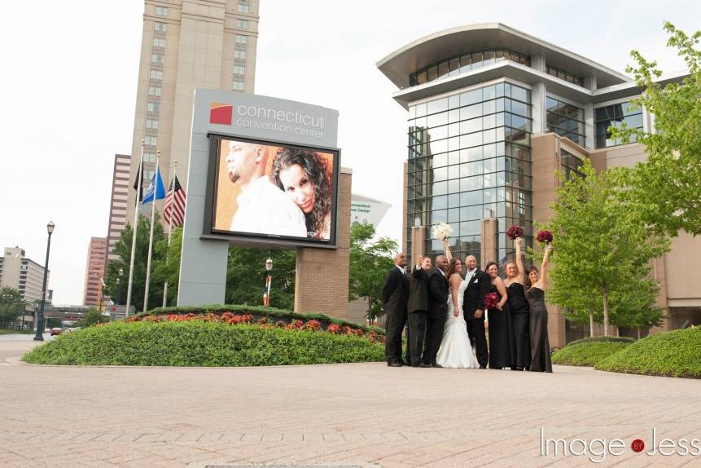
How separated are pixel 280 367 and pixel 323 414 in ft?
22.2

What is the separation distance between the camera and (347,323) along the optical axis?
1570 cm

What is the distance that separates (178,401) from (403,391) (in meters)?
2.52

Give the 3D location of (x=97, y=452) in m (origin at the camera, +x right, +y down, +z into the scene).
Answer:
(-1.49, 1.28, 3.61)

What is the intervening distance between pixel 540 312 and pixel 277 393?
20.9 feet

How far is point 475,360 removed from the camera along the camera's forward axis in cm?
1218

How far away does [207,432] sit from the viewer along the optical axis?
14.0ft

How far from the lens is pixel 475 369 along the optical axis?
37.0ft

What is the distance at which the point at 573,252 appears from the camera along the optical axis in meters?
23.3

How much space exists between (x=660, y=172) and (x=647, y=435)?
39.2 feet

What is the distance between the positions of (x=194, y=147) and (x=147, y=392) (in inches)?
561

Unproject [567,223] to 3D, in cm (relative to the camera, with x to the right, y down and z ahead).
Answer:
(852, -40, 2412)

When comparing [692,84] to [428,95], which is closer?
[692,84]

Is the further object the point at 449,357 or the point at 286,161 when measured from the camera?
the point at 286,161

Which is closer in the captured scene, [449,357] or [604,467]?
[604,467]

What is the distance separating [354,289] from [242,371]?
34.2m

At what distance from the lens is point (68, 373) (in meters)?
9.77

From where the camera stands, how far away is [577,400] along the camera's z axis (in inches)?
243

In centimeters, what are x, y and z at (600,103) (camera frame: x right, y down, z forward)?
(2185, -1135, 5362)

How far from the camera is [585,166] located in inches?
987

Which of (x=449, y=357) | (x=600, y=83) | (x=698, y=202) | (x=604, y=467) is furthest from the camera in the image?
(x=600, y=83)

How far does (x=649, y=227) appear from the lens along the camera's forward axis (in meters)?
16.6

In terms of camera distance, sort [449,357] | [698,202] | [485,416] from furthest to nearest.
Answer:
[698,202] > [449,357] > [485,416]
